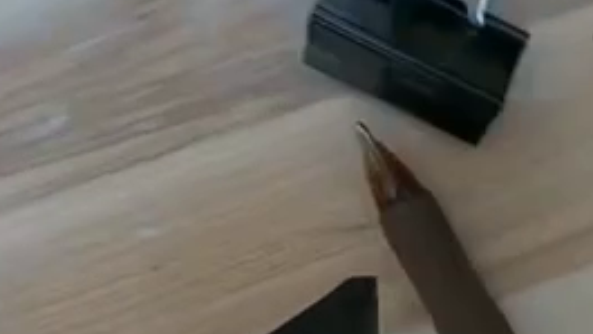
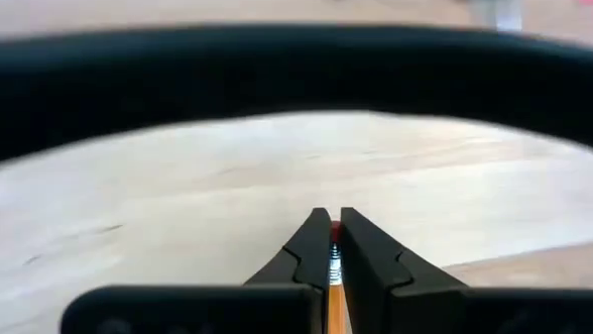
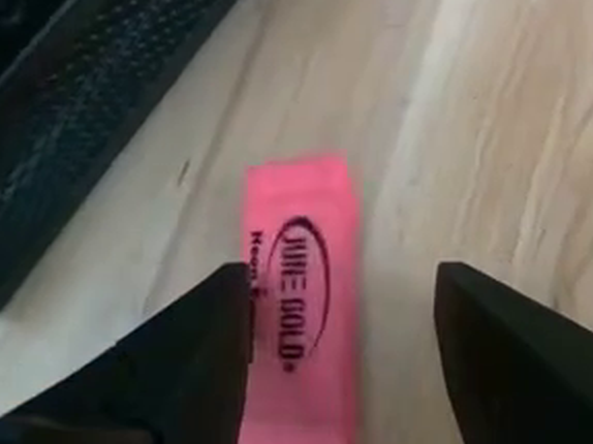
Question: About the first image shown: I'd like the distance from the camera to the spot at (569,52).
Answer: Around 118 mm.

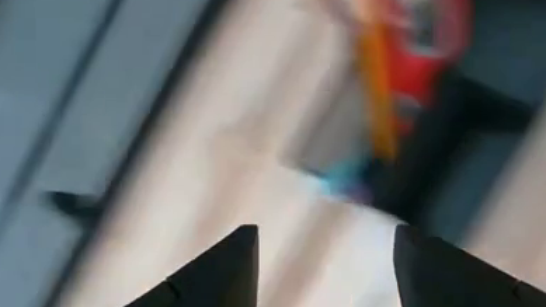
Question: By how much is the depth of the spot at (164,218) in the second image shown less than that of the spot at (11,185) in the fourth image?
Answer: 1887 mm.

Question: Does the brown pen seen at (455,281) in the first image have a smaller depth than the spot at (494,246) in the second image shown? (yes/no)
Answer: Yes.

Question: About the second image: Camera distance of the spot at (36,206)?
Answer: Around 117 mm.

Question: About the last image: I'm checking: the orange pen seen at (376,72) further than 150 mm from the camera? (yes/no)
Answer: Yes.

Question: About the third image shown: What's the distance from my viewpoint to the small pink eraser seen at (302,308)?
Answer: Around 110 mm.

